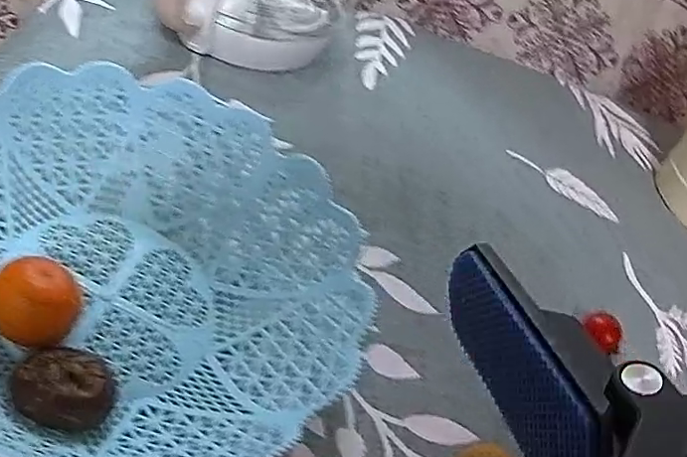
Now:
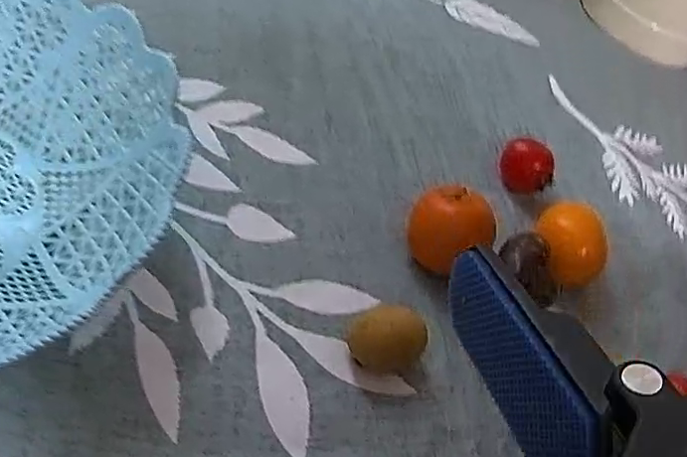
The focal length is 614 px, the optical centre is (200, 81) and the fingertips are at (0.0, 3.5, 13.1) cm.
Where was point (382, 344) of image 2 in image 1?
out of view
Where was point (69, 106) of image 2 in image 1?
[246, 235]
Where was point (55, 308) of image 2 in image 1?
[243, 422]
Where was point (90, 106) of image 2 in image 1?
[268, 240]
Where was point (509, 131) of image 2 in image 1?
[589, 304]
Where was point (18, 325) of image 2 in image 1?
[207, 432]
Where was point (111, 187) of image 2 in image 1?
[285, 318]
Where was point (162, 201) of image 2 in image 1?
[348, 346]
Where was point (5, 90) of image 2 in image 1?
[184, 207]
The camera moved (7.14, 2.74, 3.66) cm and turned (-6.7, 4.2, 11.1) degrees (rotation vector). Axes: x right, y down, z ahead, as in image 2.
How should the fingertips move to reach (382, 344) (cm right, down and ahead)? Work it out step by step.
In image 1: out of view, so can't triangulate
Depth ~ 19.4 cm
Right of the camera ~ 6.4 cm
Down from the camera ~ 9.2 cm
Offset = (right, down, depth) - fingertips = (6.4, 9.2, 19.4) - (0.0, 3.5, 13.1) = (6.4, 5.7, 6.3) cm
Between the fingers? no
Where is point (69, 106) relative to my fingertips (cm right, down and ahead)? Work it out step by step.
In image 1: (246, 235)
Lens distortion: small
Without the rotation = (246, 235) rotated by (6.7, -4.2, -11.1) degrees = (222, 153)
Parallax in x = 222 - 69 = 153 px
Pixels from centre = 222 - 200 = 22 px
Depth = (focal length * move right - pixels from centre * move ahead) / parallax = (614 * 7.14 - 22 * 3.66) / 153 = (4383.96 - 80.52) / 153 = 4303.44 / 153 = 28.1 cm
Right of the camera = (x - centre x) * depth / focal length = (69 - 200) * 28.1 / 614 = -6.0 cm
Down from the camera = (y - centre y) * depth / focal length = (106 - 81) * 28.1 / 614 = 1.1 cm
Offset = (right, down, depth) - fingertips = (-6.0, 1.1, 28.1) - (0.0, 3.5, 13.1) = (-6.0, -2.4, 15.0) cm
Between the fingers? no
